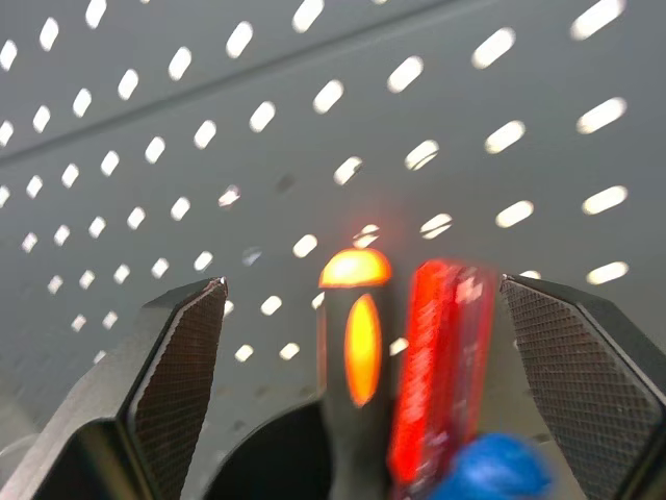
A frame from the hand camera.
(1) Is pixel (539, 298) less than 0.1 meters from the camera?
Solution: yes
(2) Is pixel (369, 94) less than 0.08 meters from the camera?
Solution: no
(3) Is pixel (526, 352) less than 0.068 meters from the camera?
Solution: no
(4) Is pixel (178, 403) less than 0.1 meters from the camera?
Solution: yes
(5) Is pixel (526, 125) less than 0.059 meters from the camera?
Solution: no
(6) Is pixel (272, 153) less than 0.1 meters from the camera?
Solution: no
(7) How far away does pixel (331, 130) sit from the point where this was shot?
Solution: about 0.145 meters
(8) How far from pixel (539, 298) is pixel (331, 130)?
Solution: about 0.091 meters
